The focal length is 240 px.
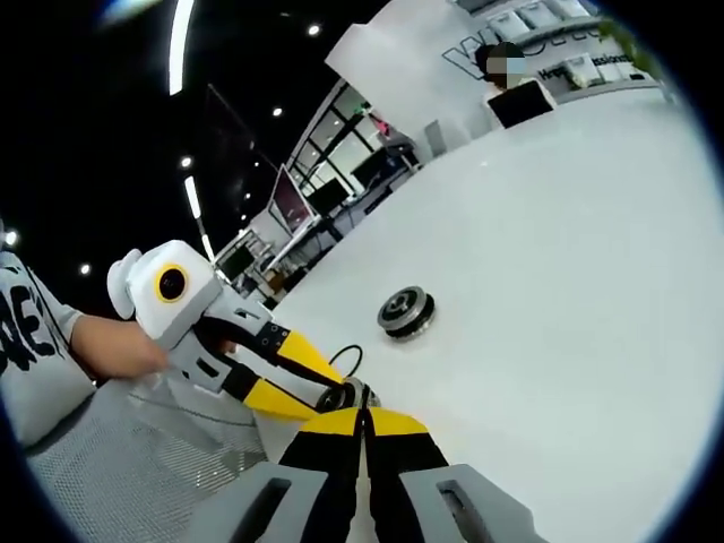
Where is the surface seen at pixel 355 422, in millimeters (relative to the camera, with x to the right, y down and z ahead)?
(-3, 54, 86)

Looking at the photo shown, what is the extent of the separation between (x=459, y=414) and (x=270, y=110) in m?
3.42

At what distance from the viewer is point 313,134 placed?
3.36 meters

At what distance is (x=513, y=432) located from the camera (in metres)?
0.07

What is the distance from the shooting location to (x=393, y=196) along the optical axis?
0.84 m

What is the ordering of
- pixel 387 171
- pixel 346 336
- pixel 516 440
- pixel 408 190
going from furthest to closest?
1. pixel 387 171
2. pixel 408 190
3. pixel 346 336
4. pixel 516 440

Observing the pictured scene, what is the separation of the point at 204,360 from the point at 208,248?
492.5 centimetres

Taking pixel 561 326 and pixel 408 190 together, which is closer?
pixel 561 326

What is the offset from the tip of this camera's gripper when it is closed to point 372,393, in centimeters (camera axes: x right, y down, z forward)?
(0.1, 0.3, 1.3)

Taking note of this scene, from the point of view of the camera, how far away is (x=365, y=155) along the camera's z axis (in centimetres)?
327.2

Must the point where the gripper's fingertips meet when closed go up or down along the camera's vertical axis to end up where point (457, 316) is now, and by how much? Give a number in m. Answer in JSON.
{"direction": "up", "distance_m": 0.043}

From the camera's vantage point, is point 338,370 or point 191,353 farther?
point 338,370

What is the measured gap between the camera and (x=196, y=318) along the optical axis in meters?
0.15

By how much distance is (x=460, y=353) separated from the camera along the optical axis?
0.416ft

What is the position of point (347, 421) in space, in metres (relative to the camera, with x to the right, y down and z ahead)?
(-0.006, 0.053, 0.085)

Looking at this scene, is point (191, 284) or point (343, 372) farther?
point (343, 372)

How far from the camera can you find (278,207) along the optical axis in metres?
1.00

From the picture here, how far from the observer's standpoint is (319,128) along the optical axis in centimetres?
324.4

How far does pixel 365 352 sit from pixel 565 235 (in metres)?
0.18

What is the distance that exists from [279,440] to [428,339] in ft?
0.48

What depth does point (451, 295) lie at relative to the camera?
175 millimetres

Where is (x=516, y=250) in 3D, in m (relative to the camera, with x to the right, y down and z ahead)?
(0.118, -0.029, 0.158)

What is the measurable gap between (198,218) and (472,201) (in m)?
3.81

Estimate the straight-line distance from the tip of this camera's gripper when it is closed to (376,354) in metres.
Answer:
0.06

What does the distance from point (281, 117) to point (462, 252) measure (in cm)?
347.6

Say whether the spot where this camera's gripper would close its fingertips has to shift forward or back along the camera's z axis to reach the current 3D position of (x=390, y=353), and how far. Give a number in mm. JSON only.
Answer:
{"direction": "forward", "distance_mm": 45}

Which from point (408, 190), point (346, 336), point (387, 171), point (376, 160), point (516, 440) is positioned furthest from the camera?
point (376, 160)
